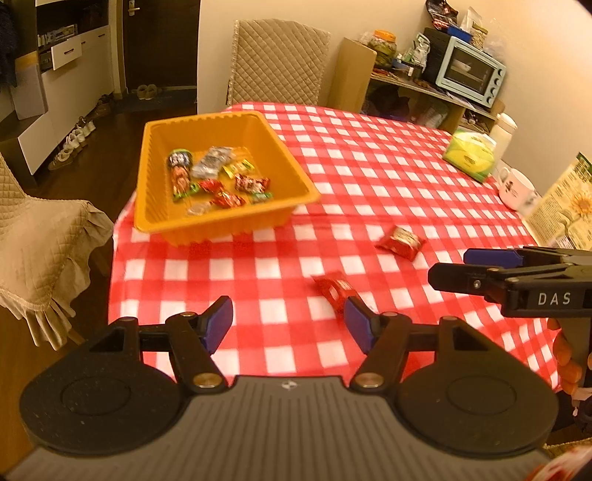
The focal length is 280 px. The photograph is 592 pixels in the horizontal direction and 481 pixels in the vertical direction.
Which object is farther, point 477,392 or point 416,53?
point 416,53

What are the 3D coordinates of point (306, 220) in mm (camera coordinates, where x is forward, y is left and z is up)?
(397, -24, 20)

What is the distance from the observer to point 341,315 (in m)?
0.306

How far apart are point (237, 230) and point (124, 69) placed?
10.555ft

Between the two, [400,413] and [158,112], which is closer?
[400,413]

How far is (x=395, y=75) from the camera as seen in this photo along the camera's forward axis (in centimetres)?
108.0

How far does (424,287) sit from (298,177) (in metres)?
0.233

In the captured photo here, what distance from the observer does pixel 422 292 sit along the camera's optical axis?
34.4 cm

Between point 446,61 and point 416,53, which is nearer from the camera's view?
point 446,61

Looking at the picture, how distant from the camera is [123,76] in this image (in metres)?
2.300

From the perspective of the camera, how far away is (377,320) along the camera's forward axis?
3.92 inches

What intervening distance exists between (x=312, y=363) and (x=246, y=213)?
0.174 m

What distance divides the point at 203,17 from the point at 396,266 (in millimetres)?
1421

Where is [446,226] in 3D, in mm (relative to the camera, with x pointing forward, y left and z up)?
(446, -284, 15)

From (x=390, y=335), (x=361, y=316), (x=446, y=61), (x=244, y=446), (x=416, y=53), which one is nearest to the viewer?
(x=244, y=446)

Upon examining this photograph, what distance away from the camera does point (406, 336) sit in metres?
0.081

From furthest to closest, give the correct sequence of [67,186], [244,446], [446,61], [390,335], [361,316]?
[67,186], [446,61], [361,316], [390,335], [244,446]

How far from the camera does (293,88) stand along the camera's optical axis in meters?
1.186

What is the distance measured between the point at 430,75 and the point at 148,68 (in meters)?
2.821

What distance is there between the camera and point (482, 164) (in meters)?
0.572

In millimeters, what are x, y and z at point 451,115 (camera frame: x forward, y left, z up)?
(1213, -876, 647)

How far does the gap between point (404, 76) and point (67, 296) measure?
169.5cm

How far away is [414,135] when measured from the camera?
0.720 m
